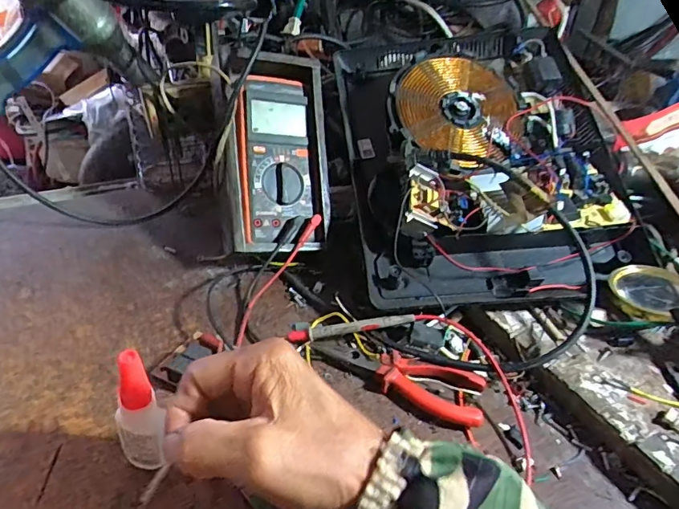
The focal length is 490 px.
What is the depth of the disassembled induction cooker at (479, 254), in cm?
54.5
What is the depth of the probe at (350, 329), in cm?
44.0
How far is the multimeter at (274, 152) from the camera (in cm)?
51.0
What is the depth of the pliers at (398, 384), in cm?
41.6
